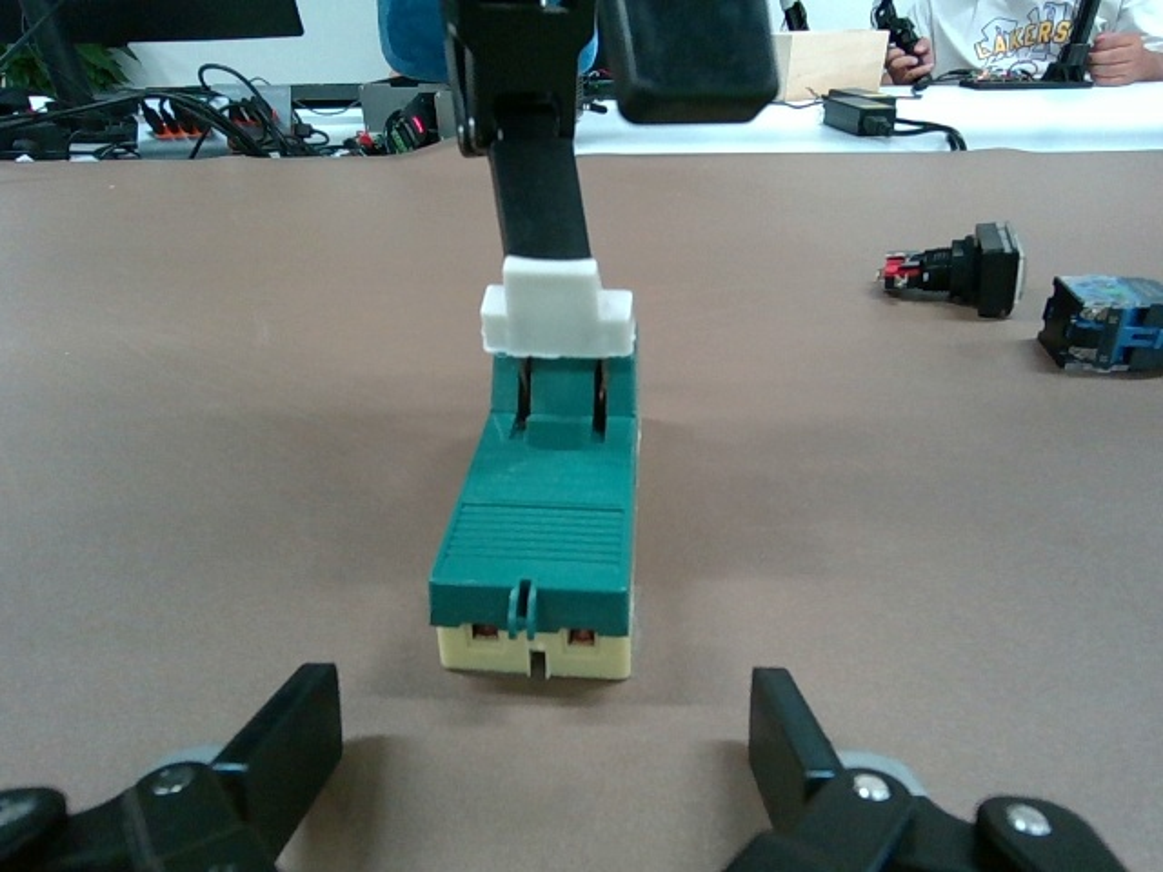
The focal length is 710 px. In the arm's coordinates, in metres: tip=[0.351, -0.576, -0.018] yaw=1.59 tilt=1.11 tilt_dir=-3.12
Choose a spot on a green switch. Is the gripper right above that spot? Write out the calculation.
Green switch: pixel (535, 545)
Going straight down, the gripper lands at: (543, 709)
Offset right in the picture ≈ -0.001 m
Offset up in the picture ≈ 0.015 m
Picture right, in the arm's axes = (cos(yaw), sin(yaw)) = (cos(1.59), sin(1.59)) = (-0.019, 1.000)
Picture up, in the arm's axes = (-sin(yaw), cos(yaw)) = (-1.000, -0.019)
Move = offset right · picture right + offset up · picture up = -0.001 · (-0.019, 1.000) + 0.015 · (-1.000, -0.019) = (-0.015, -0.001) m
New position = tip + move = (0.351, -0.576) + (-0.015, -0.001) = (0.336, -0.577) m
Distance to move = √((-0.015)² + (-0.001)²) = 0.015 m
Lined up (within 0.02 m)? 0.015 < 0.02, so yes
